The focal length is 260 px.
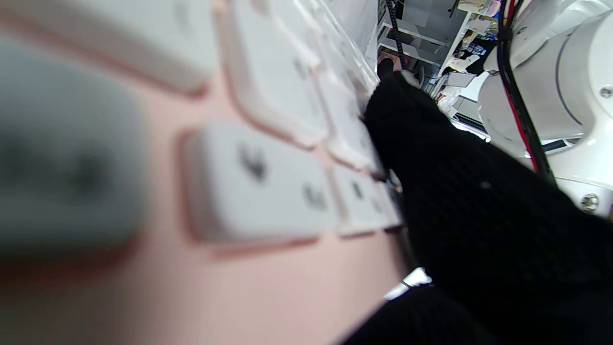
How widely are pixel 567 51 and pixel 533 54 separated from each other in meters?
0.021

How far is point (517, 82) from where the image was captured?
18.5cm

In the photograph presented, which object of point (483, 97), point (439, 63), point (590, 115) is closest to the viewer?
point (590, 115)

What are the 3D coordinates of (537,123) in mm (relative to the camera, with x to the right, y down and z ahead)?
(167, -36, 179)

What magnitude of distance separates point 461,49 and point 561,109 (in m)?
2.094

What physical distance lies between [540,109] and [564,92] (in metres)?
0.016

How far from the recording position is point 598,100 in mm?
149

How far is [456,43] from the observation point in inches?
65.05

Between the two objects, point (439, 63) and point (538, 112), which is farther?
point (439, 63)

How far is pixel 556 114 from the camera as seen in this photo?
168mm

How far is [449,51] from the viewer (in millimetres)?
1741

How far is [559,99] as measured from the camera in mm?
164

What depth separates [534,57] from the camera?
0.571 feet

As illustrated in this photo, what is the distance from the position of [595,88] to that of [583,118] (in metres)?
0.018

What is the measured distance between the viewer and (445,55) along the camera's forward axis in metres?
1.795

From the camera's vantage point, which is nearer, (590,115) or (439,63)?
(590,115)

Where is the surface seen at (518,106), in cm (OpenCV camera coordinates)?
(15.4, -4.7, 17.9)

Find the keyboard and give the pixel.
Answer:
[258, 192]
